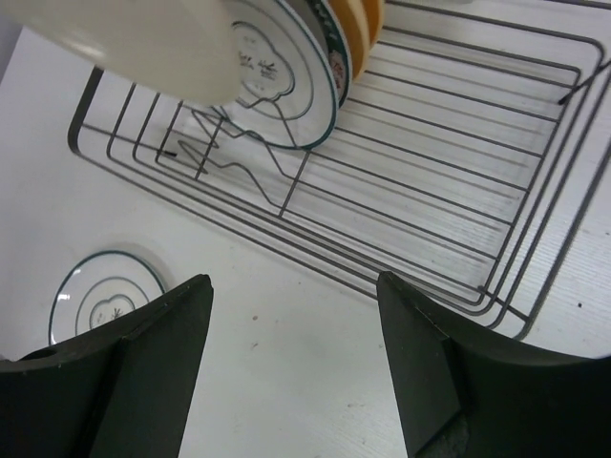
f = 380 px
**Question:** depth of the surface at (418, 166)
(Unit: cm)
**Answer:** I'd say 35.1 cm.

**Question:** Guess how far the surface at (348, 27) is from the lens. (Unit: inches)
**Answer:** Around 10.2 in.

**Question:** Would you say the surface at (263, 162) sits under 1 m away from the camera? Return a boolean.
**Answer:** true

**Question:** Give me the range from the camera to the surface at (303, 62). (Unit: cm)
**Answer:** Close to 28.5 cm.

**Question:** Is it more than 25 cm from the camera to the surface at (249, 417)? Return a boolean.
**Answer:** true

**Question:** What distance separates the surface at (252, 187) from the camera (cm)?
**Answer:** It's roughly 40.4 cm from the lens.

